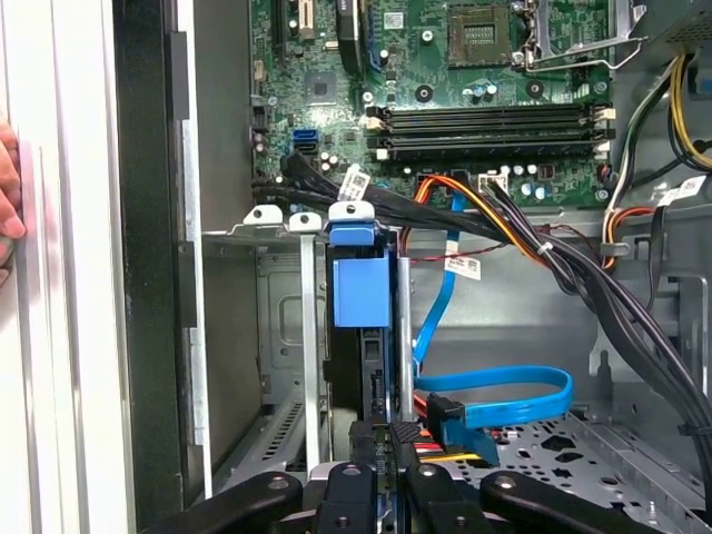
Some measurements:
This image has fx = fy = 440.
Euclidean the metal drive cage seen at [278, 334]–point [642, 185]: 0.279 meters
depth of the disk seen at [362, 289]: 0.170 meters
camera-nearest of point [55, 515] and point [661, 356]: point [661, 356]
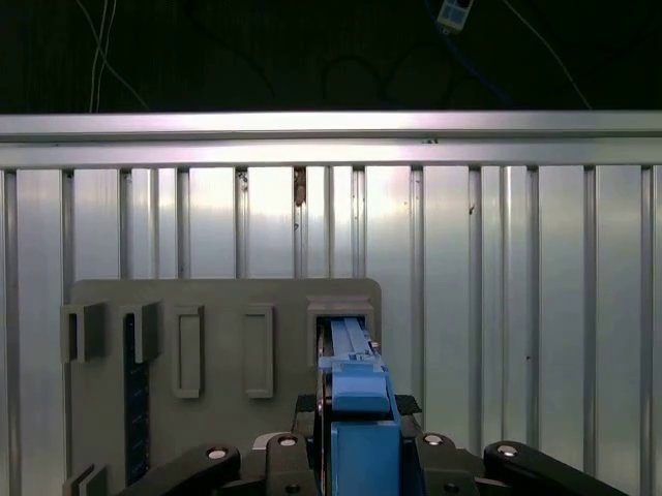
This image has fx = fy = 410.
Euclidean point [274, 244]–the disk seen at [351, 357]: 0.143 meters
depth of the disk seen at [351, 357]: 0.152 meters
camera-nearest of point [274, 244] and point [575, 78]: point [274, 244]
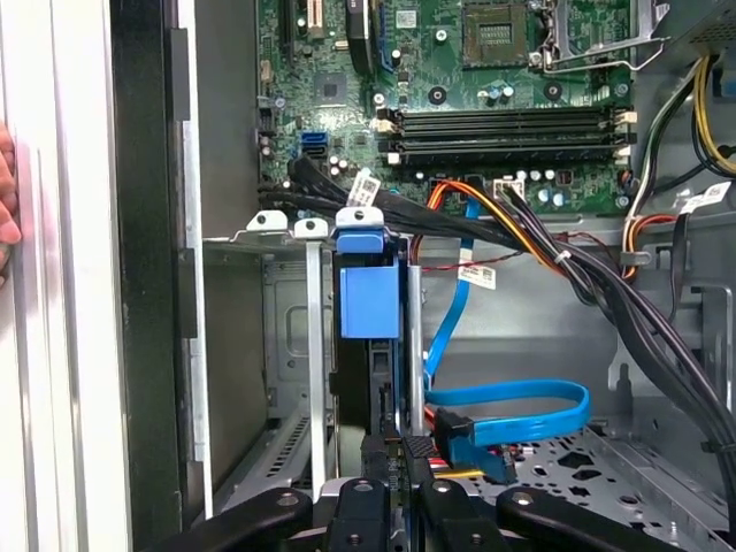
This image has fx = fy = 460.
Euclidean the drive cage seen at [289, 346]–point [406, 251]: 0.176 meters
depth of the drive cage seen at [289, 346]: 0.327 meters
camera-nearest of point [231, 475] and point [406, 251]: point [406, 251]
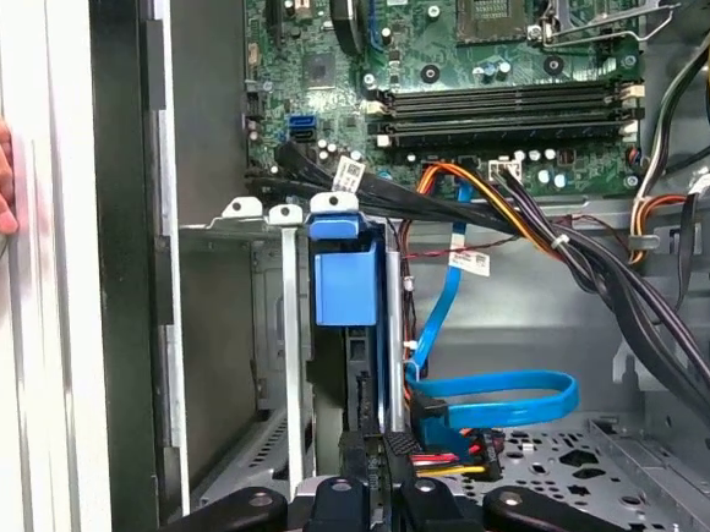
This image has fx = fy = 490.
Euclidean the metal cage seen at [289, 336]–point [513, 118]: 0.206 meters
depth of the metal cage seen at [289, 336]: 0.181 meters
camera-nearest of point [284, 376] and point [586, 263]: point [586, 263]
